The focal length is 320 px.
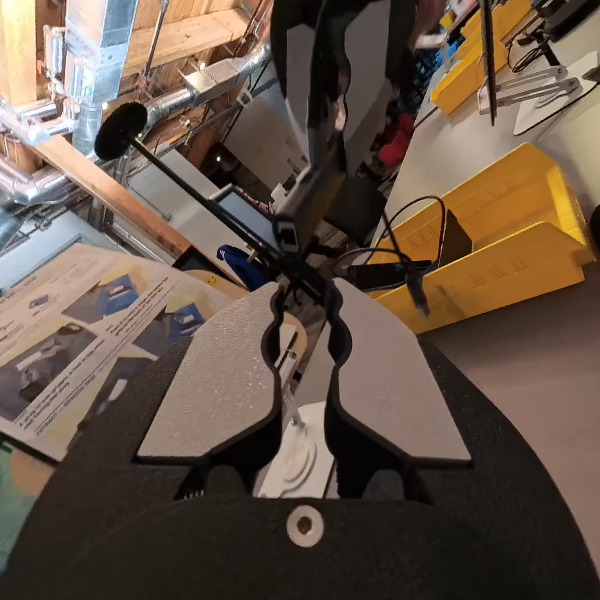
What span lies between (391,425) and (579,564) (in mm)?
34

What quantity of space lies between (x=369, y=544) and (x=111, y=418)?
2.29 inches

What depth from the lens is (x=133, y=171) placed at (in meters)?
5.063

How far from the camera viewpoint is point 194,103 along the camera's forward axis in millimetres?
4565

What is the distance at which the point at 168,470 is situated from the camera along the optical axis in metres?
0.061

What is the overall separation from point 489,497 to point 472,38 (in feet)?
7.104

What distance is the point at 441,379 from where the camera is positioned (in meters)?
0.080

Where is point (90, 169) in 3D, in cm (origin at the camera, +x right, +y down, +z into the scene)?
(-183.9, -113.8, 286.3)

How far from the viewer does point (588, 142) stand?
0.496 m

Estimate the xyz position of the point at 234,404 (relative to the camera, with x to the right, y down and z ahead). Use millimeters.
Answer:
(-15, 25, 73)

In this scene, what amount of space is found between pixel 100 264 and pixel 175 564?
57.5cm

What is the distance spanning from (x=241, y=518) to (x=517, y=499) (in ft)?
0.161

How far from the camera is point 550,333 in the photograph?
13.10 inches

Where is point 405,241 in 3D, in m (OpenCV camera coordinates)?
(0.205, -0.111, 0.607)

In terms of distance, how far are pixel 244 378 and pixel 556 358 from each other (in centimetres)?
36.0

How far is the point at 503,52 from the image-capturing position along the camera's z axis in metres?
1.217

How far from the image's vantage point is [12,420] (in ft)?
1.147

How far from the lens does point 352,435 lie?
0.068 m
